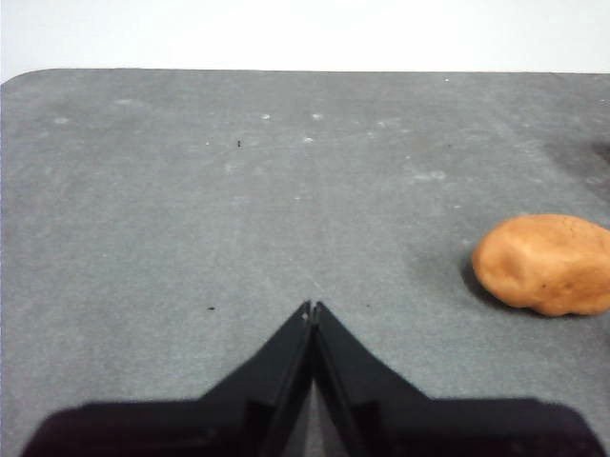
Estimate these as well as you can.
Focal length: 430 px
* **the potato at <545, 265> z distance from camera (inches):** 9.6
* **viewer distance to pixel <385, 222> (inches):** 14.1
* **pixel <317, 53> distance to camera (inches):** 26.9
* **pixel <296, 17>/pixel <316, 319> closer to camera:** pixel <316, 319>
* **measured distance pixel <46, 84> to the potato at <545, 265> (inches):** 26.2
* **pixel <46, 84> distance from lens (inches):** 24.1
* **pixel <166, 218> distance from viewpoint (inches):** 13.9
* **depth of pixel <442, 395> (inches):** 9.0
